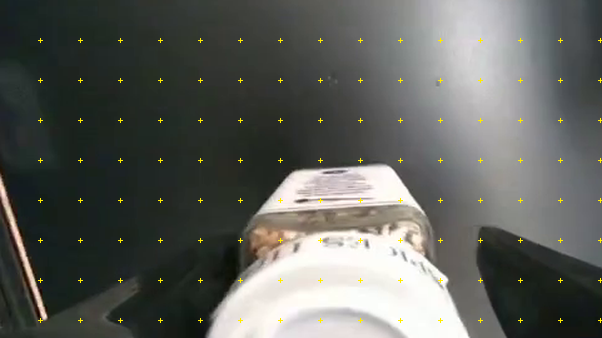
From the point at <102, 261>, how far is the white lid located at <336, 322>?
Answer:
about 15.6 centimetres
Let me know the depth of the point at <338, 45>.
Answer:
about 15.8 centimetres
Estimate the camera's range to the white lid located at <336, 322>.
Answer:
about 6.1 centimetres
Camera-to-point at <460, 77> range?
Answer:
about 15.4 centimetres
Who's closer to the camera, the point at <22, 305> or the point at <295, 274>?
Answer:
the point at <295, 274>
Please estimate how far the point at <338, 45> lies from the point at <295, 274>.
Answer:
about 11.7 centimetres
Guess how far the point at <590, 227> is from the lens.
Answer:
about 15.6 centimetres
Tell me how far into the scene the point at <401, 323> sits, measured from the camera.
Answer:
about 5.9 centimetres
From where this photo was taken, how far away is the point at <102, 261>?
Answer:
about 18.4 centimetres
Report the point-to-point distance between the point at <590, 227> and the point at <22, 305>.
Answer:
about 25.1 centimetres
